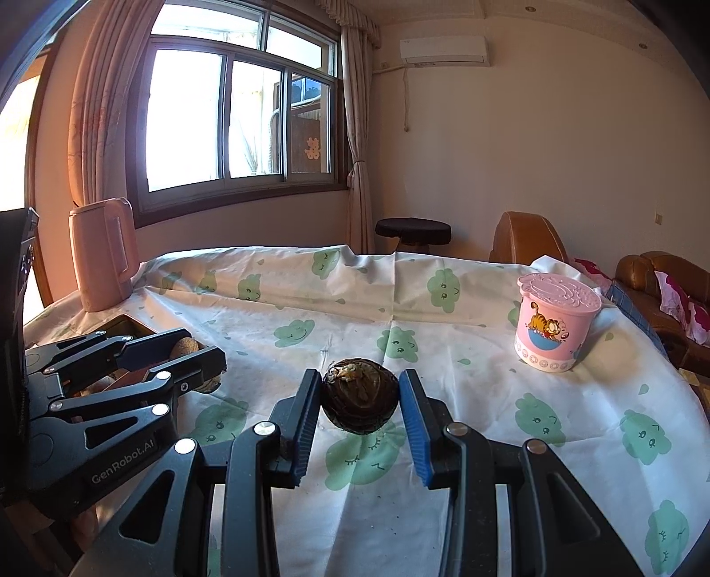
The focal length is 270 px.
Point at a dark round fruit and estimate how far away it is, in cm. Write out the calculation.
Pixel: (358, 393)
Endpoints: (323, 382), (394, 409)
Apparent span = sqrt((394 - 323)^2 + (409 - 382)^2) = 76 px
Real span: about 3.3 cm
Depth = focal length * real span / apparent span = 270 * 3.3 / 76 = 11.7 cm
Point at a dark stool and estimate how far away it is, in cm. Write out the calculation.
Pixel: (415, 233)
Endpoints: (375, 231), (451, 239)
Apparent span = sqrt((451 - 375)^2 + (239 - 231)^2) = 76 px
Real span: about 58.1 cm
Depth = focal length * real span / apparent span = 270 * 58.1 / 76 = 206.4 cm
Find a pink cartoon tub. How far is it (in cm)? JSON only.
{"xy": [558, 309], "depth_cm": 20.6}
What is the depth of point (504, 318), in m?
0.321
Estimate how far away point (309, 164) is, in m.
1.983
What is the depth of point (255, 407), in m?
0.208
